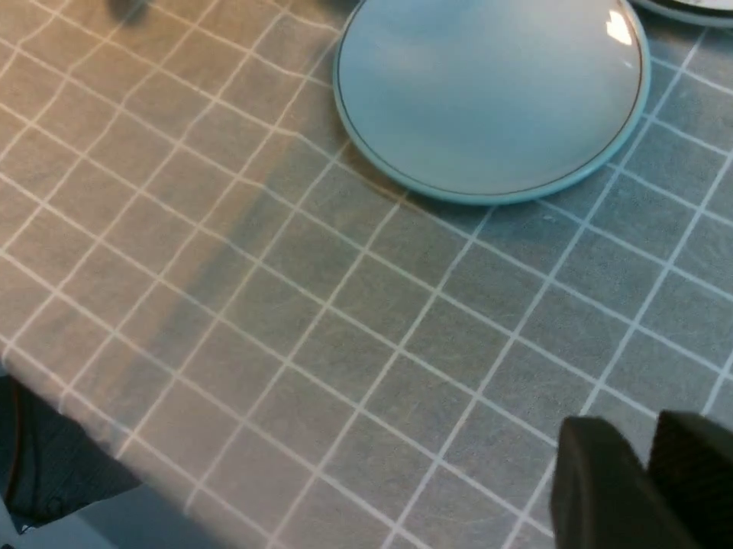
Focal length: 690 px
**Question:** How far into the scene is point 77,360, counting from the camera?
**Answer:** 39.1 cm

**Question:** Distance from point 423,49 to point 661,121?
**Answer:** 14.7 cm

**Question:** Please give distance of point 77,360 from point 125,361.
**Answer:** 2.8 cm

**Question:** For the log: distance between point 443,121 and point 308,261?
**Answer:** 11.4 cm

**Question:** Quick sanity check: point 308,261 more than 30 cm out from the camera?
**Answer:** yes

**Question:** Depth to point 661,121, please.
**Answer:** 40.6 cm

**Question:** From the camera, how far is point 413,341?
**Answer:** 37.4 cm

